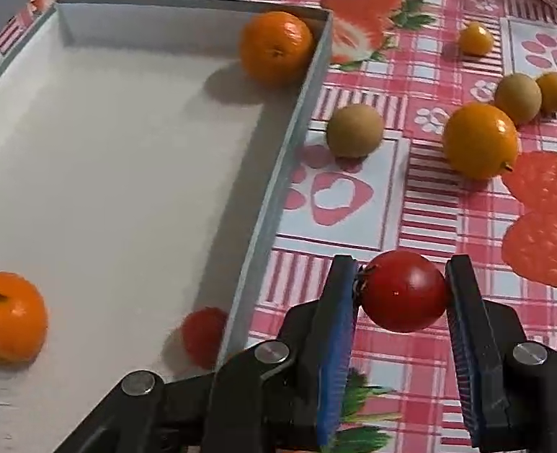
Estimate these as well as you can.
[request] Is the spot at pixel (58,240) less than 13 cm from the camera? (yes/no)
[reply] no
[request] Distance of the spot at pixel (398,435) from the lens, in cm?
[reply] about 15.1 cm
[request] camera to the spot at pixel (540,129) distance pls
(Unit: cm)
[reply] about 20.3 cm
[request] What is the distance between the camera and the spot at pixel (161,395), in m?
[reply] about 0.081 m
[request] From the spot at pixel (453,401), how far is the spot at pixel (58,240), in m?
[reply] about 0.196 m
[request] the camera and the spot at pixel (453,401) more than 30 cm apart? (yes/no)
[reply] no
